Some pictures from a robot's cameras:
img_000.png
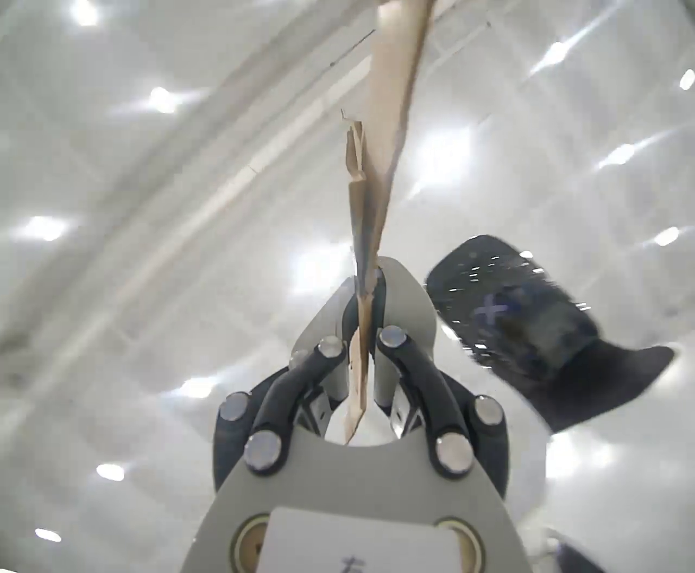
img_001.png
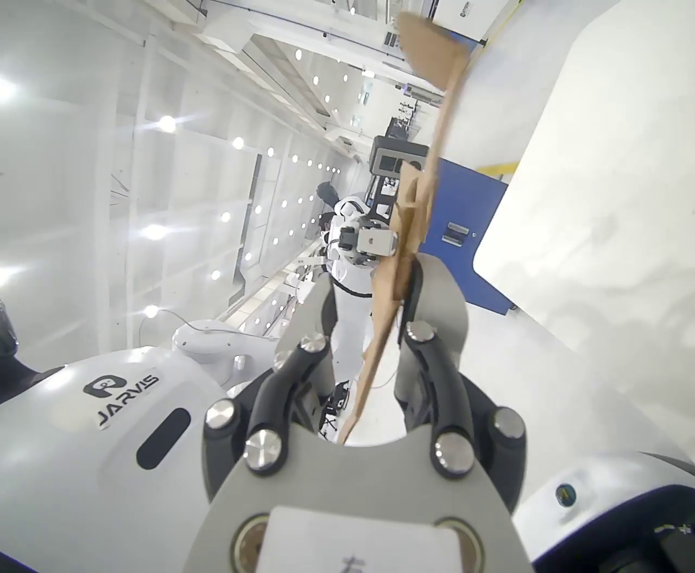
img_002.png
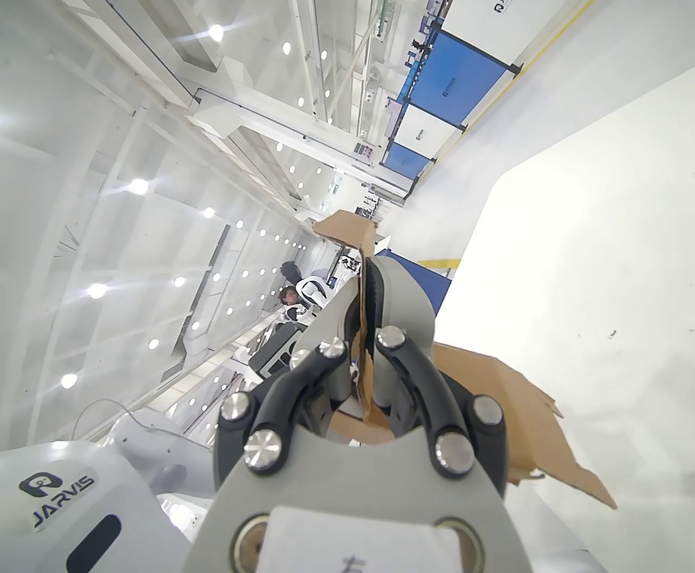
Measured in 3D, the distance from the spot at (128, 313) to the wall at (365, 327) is 516 centimetres.
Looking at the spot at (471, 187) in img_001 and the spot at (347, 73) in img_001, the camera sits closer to the spot at (471, 187) in img_001.
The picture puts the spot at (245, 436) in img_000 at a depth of 6 centimetres.
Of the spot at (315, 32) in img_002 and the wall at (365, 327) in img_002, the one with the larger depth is the spot at (315, 32) in img_002.
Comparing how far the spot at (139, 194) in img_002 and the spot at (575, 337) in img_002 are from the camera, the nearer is the spot at (575, 337) in img_002.
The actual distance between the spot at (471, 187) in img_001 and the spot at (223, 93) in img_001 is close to 485 centimetres.
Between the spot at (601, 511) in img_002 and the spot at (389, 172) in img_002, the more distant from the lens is the spot at (389, 172) in img_002.
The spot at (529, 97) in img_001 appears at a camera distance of 213 centimetres.
